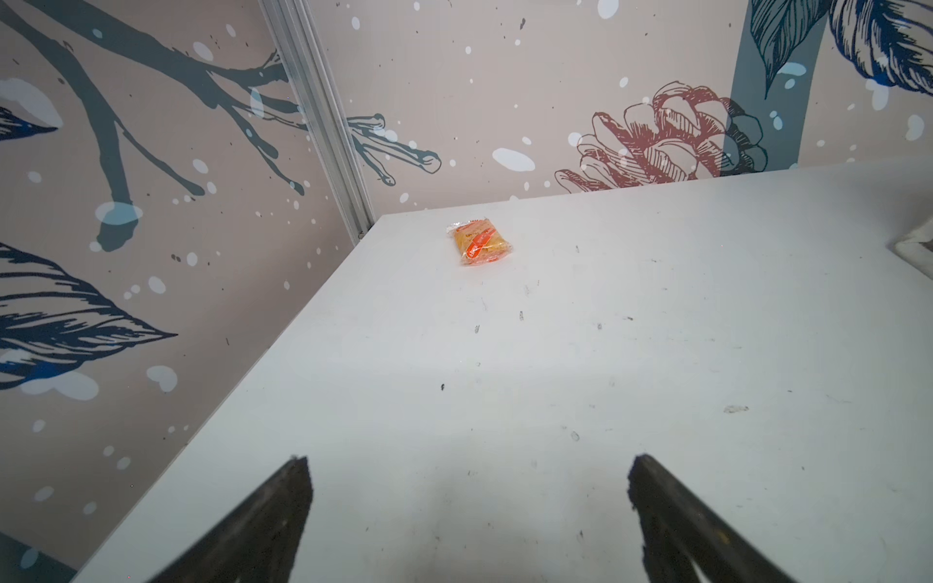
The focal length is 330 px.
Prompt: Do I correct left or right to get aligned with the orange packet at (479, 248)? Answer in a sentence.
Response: To line up with the orange packet at (479, 248), the gripper must shift right.

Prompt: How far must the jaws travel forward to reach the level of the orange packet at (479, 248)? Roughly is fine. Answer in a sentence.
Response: The approach depth from the fingertips to the orange packet at (479, 248) is about 0.28 m.

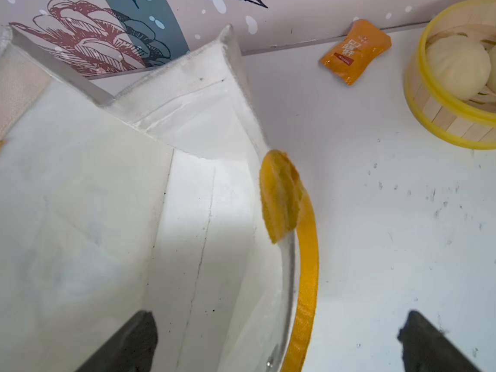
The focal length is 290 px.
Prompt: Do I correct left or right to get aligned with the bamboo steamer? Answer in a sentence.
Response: To line up with the bamboo steamer, the gripper must shift right.

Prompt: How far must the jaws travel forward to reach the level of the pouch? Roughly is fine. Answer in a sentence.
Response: The approach depth from the fingertips to the pouch is about 0.13 m.

